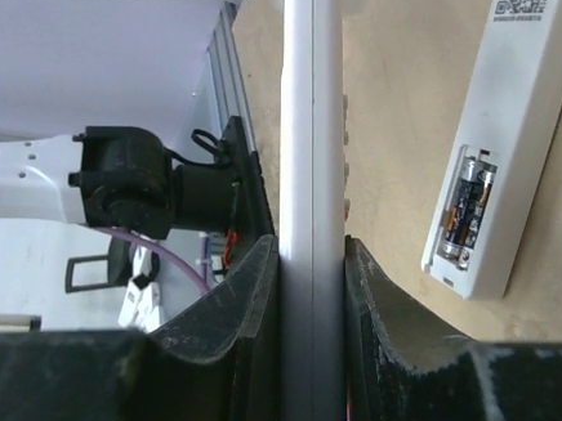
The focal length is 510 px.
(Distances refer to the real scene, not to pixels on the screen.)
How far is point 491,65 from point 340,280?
132 mm

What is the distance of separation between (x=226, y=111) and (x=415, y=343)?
0.56m

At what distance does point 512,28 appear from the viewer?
191 mm

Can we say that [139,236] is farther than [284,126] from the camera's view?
Yes

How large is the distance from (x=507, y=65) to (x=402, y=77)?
103 mm

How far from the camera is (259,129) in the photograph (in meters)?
0.51

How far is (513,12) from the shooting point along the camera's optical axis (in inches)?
7.53

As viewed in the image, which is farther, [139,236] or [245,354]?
[139,236]

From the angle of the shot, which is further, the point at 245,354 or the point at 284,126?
the point at 284,126

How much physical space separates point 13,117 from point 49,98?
6.4cm

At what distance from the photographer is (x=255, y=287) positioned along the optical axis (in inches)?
4.04

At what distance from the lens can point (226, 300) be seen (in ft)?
0.32

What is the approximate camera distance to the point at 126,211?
43.7 cm

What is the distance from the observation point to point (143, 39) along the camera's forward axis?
677 mm

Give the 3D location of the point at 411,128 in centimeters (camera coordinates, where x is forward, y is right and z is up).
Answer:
(27.9, 7.4, 4.6)

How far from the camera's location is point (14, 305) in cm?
240.0

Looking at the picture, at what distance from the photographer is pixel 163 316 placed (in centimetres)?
70.5

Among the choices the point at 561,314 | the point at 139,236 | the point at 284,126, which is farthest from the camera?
the point at 139,236

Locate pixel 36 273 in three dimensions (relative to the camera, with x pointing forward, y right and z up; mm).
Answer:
(2465, -1140, -293)

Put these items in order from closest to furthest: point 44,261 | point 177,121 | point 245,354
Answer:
point 245,354, point 177,121, point 44,261

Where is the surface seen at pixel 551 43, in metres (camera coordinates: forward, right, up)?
(0.177, 0.100, 0.062)

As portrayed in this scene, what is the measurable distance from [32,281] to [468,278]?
8.454ft

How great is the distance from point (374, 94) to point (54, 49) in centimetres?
51.3
